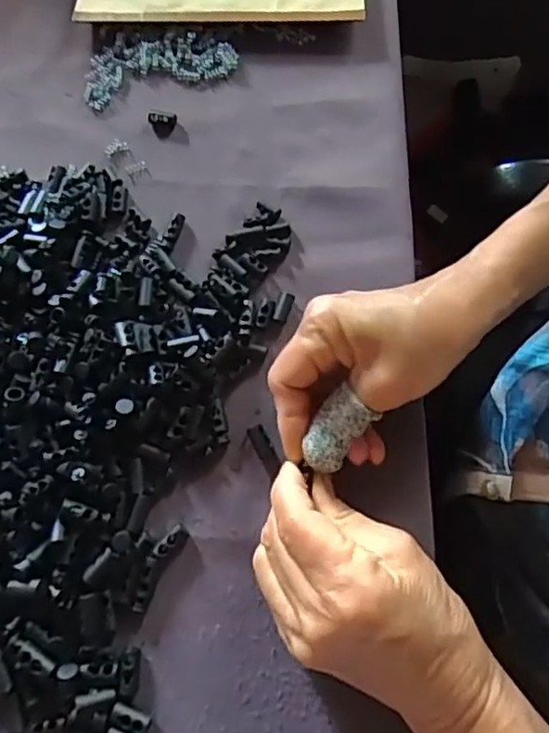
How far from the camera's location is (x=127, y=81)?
0.407 meters

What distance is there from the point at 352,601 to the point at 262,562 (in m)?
0.056

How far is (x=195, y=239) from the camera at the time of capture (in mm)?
377

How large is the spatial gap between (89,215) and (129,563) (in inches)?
7.72

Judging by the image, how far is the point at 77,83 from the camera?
406 millimetres

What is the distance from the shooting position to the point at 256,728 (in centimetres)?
32.2

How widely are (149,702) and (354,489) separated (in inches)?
5.47

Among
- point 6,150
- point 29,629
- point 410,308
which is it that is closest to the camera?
point 410,308

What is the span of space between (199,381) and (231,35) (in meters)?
0.254

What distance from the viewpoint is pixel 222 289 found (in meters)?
0.356

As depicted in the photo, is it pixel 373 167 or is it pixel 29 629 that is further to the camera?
pixel 373 167

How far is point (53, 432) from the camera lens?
0.340 meters

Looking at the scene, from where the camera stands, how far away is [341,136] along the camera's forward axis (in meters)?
0.393

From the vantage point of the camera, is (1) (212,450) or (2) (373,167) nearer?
(1) (212,450)

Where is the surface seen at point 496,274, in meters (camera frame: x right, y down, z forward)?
(0.108, -0.046, 0.288)

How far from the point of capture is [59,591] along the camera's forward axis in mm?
325

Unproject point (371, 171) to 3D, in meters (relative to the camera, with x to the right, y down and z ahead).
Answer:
(0.064, -0.129, 0.381)

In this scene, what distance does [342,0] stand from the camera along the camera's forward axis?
1.299 ft

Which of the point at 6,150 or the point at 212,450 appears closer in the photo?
the point at 212,450

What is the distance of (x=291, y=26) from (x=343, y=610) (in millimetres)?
368

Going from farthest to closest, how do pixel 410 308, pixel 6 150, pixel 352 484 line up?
pixel 6 150
pixel 352 484
pixel 410 308

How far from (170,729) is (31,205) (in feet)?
0.948

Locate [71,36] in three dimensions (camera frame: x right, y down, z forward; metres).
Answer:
(-0.147, -0.238, 0.411)
